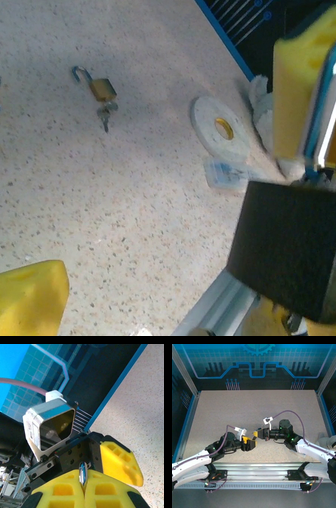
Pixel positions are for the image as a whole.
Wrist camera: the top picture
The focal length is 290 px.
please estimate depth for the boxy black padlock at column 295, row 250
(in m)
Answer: 0.063 m, roughly.
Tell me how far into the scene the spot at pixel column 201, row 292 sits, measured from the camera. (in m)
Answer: 0.310 m.
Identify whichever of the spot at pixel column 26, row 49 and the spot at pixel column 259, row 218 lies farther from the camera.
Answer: The spot at pixel column 26, row 49 is farther.
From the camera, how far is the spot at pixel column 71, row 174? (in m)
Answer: Close to 0.282 m.
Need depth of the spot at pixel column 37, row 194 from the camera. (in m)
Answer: The spot at pixel column 37, row 194 sits about 0.255 m away.
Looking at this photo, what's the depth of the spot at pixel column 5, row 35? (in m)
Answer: 0.307 m.
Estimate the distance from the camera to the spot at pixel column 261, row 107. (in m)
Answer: Roughly 0.539 m.
